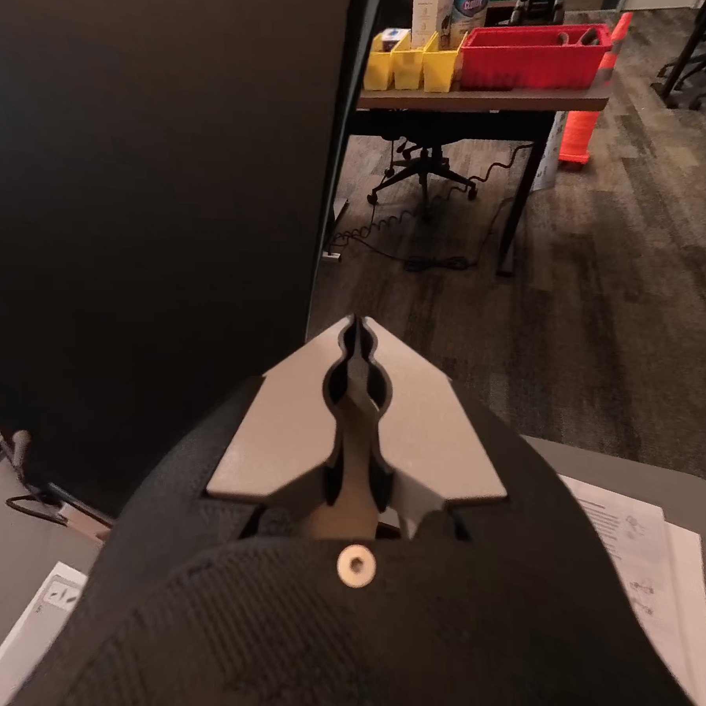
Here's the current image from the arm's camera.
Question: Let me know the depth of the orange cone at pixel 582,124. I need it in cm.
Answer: 198.1cm

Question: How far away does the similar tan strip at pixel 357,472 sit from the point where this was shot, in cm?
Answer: 14.0cm

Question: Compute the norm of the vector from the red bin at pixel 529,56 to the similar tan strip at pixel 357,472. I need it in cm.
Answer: 135.0cm

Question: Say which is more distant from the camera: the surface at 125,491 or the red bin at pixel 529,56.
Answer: the red bin at pixel 529,56

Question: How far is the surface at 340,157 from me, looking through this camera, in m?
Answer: 0.108m

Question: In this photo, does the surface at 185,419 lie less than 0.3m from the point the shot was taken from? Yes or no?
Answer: yes

